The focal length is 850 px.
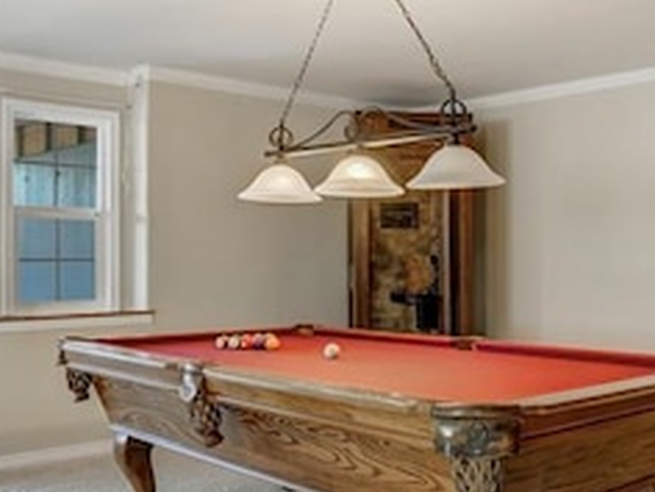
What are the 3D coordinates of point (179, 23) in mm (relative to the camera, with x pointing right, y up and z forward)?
(-709, 1090, 4339)

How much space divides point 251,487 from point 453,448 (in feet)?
7.74

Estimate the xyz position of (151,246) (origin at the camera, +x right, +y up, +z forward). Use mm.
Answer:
(-1045, -8, 5320)

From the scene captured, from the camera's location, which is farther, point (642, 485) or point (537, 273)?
point (537, 273)

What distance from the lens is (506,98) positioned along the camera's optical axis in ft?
19.2

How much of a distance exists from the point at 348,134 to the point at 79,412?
7.97 feet

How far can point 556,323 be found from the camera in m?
5.53

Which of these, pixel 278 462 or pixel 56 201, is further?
pixel 56 201

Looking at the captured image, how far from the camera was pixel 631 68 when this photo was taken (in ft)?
16.4

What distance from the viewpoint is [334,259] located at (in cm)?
610

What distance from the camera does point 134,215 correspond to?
17.7ft

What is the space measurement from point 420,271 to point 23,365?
254 cm

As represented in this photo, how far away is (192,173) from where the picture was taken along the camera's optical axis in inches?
216

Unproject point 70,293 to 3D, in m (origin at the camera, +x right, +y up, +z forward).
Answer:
(-1.55, -0.30, 5.42)

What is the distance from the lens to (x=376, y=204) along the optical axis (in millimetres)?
5930

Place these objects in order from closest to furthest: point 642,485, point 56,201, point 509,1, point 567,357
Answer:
point 642,485 < point 567,357 < point 509,1 < point 56,201

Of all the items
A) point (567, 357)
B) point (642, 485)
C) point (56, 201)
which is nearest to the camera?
point (642, 485)

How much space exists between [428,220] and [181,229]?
164 centimetres

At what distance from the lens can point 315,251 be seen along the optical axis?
237 inches

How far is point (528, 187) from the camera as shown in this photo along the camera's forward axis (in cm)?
574

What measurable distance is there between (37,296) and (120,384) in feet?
6.16

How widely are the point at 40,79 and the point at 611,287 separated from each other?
3676 mm

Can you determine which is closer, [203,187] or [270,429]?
[270,429]
